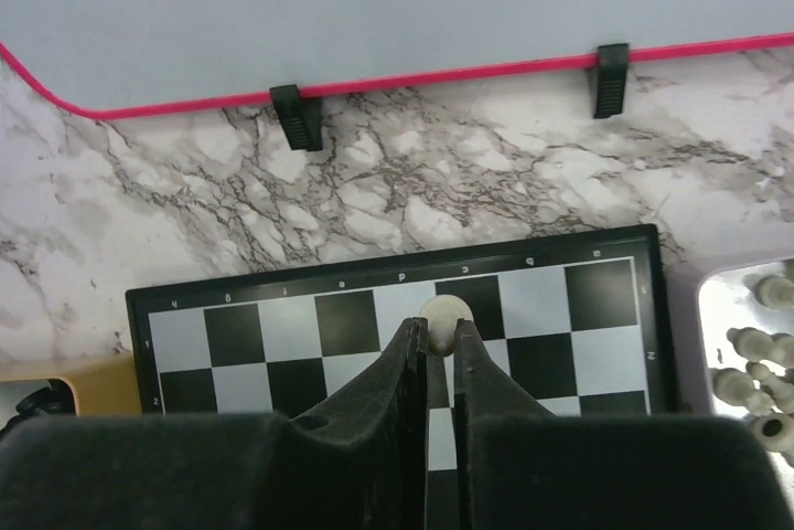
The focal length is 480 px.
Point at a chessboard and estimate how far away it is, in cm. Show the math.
Position in the image: (254, 342)
Edges: (139, 381), (666, 317)
Apparent size = sqrt((666 - 139)**2 + (381 - 317)**2) = 531 px
Real size ~ 27.9 cm
Distance = focal length * real size / apparent size = 480 * 27.9 / 531 = 25.2 cm
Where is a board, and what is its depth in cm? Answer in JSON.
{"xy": [121, 60], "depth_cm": 22.2}
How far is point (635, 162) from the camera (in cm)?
24.0
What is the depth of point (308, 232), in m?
0.262
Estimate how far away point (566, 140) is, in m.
0.243
